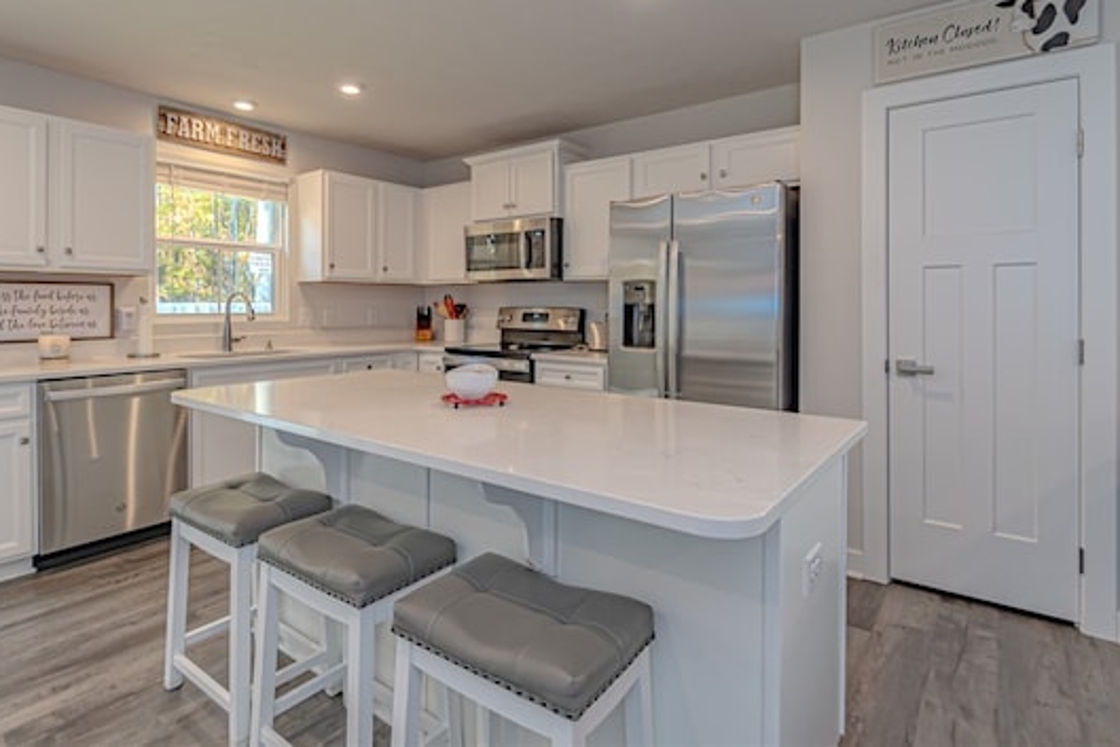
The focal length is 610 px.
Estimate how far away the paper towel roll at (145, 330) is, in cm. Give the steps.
Edge pixels: (142, 296), (145, 357)
Actual size ≈ 35.5 cm
Size in pixels = √((145 − 142)² + (357 − 296)²) = 61 px
Distance = focal length × actual size ÷ size in pixels = 610 × 35.5 ÷ 61 = 355.0 cm
